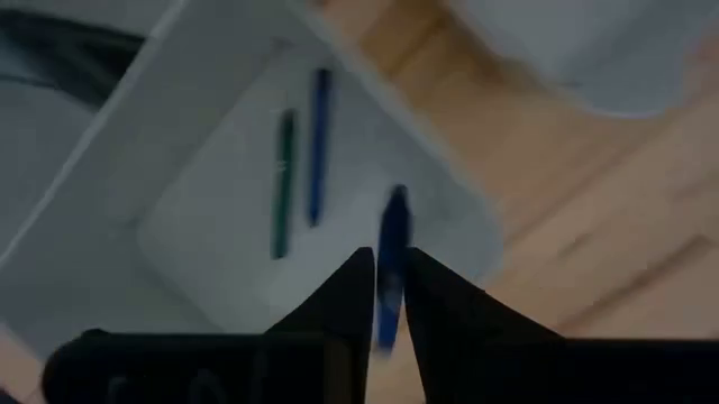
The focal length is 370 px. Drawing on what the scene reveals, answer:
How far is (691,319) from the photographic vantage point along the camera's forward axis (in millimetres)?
203

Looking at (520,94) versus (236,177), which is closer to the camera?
(520,94)

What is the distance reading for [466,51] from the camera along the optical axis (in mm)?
182

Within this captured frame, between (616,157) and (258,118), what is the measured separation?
0.191 meters

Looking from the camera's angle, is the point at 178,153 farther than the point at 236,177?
No

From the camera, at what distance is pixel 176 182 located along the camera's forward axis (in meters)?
0.217

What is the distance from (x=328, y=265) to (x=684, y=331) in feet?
0.684

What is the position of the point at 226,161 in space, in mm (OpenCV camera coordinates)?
(-79, -26, 212)

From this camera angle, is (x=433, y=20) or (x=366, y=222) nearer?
(x=433, y=20)

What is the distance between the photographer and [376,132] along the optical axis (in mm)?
198

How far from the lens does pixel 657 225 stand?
0.192m

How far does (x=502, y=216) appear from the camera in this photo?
202mm

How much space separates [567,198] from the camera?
0.639 ft

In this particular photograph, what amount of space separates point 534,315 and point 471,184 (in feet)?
0.295

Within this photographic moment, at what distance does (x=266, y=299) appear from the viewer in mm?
233

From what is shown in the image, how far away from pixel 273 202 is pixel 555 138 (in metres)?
0.158

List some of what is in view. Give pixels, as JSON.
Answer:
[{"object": "blue pen", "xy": [391, 264]}]

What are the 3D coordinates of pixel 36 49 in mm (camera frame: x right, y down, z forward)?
(-151, -72, 167)
